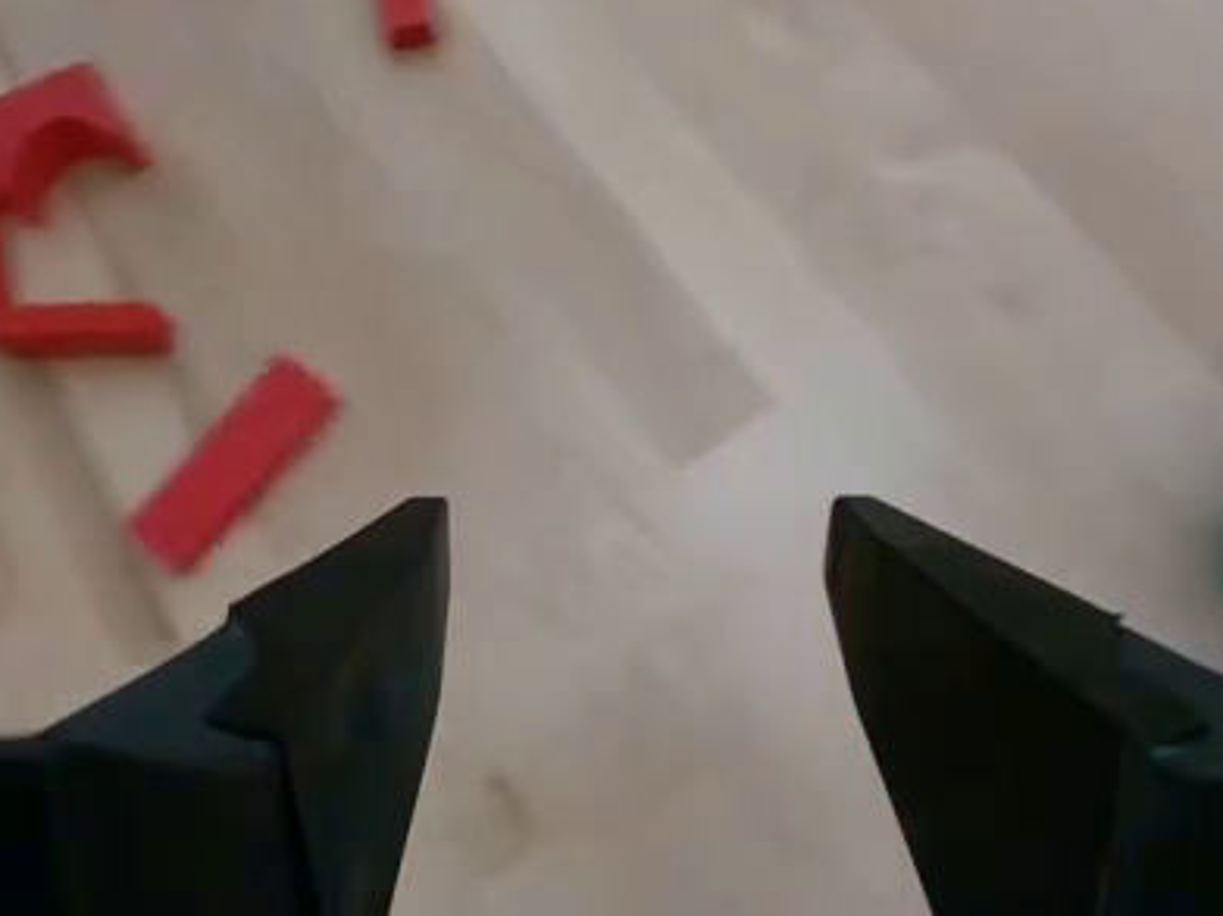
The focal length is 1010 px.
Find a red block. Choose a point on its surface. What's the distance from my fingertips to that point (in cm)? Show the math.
Where the fingertips would meet: pixel (646, 533), depth ≈ 10.9 cm
Red block: pixel (283, 411), depth ≈ 38.6 cm
Forward = object depth - fingertip depth = 38.6 - 10.9 = 27.7 cm
Right of the fingertips ≈ -11.2 cm
Down from the fingertips ≈ 0.1 cm
Total distance = √(forward² + right² + down²) = √(27.7² + (-11.2)² + 0.1²) = 29.9 cm
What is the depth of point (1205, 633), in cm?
34.3
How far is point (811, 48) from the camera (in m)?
0.44
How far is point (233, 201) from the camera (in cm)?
43.7
